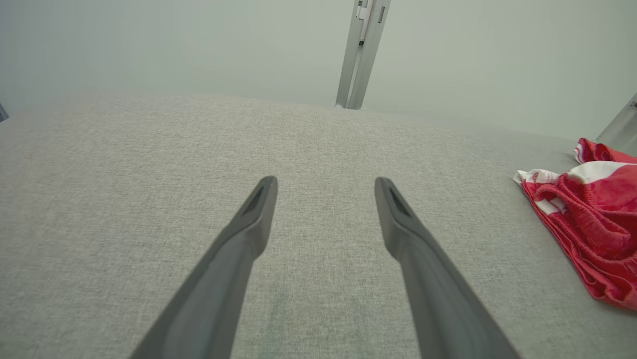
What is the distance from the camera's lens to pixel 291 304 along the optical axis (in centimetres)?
15.2

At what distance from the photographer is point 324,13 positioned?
1.904ft

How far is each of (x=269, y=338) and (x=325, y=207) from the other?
106 millimetres

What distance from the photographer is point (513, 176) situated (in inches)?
11.73

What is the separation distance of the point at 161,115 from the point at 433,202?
0.330 m

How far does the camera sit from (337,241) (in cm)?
19.0

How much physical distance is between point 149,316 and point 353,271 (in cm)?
12.9

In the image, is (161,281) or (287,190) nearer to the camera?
(161,281)

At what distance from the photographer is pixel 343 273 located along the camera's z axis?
0.171 meters

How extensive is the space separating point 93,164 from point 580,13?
1048mm

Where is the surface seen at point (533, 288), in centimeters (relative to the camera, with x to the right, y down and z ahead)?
(16.9, 9.4, 18.2)

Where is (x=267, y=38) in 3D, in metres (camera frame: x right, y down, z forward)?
(-0.127, -0.327, 0.605)

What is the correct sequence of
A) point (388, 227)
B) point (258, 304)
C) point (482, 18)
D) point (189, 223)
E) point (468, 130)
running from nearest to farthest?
point (388, 227)
point (258, 304)
point (189, 223)
point (468, 130)
point (482, 18)

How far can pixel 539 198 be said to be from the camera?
10.00 inches

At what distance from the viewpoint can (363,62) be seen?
25.52 inches

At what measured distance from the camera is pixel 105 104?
30.9cm

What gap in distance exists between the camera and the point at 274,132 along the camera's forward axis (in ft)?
0.979

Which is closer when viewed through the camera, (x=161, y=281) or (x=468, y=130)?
(x=161, y=281)

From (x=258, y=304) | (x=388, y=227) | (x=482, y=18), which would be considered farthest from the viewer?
(x=482, y=18)

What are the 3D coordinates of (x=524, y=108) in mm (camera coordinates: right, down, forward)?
(653, -192, 749)

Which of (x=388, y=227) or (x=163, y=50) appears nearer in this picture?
(x=388, y=227)

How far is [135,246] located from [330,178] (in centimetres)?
16.7

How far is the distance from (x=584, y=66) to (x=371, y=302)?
0.998 metres
